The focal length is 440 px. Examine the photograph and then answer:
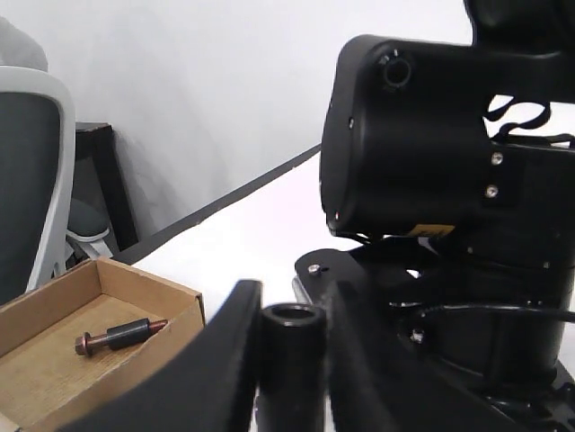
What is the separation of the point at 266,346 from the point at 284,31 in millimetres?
794

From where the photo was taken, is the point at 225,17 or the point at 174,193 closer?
the point at 225,17

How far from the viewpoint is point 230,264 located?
492 millimetres

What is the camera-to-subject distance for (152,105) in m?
1.145

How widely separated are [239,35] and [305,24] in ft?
0.524

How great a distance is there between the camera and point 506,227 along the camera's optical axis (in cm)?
16.7

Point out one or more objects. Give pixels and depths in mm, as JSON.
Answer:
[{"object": "black sleeve", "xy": [289, 360], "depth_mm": 100}]

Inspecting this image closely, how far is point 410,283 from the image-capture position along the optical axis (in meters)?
0.183

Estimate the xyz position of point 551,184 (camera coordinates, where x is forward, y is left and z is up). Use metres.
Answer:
(0.161, -0.095, 0.005)

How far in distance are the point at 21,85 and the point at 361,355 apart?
675 millimetres

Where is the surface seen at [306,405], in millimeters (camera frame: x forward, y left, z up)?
(102, -4, -48)

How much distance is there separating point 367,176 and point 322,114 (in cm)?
72.2

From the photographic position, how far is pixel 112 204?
1.356 m

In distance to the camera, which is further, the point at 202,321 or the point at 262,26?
the point at 262,26

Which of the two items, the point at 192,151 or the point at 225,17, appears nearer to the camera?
the point at 225,17

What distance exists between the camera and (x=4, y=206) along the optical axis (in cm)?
62.9

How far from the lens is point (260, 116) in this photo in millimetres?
954

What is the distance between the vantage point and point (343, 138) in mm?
167
